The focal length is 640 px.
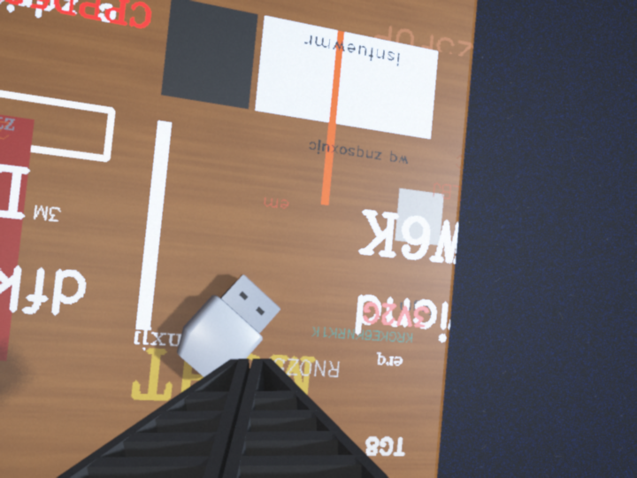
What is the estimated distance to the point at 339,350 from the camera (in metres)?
0.184

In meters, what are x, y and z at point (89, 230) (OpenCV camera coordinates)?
(-0.059, -0.002, 0.166)

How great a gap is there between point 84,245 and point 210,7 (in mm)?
73

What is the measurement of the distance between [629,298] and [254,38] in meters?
0.968

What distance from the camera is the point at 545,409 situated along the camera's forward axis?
947 mm

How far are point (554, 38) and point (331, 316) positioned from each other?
0.914 m

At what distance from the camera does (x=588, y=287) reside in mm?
972

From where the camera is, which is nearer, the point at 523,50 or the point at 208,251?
the point at 208,251

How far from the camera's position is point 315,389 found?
0.597 ft

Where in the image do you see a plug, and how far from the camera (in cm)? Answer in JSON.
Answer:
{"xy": [226, 327], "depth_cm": 16.7}

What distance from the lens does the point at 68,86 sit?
16.5 cm

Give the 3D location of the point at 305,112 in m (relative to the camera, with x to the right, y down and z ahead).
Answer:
(-0.004, -0.036, 0.183)

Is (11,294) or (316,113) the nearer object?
(11,294)

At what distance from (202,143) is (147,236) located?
0.029m

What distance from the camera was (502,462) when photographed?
92.4 cm

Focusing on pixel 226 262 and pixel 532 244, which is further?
pixel 532 244

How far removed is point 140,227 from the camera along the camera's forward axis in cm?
16.9

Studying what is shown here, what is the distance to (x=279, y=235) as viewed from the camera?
7.08 inches
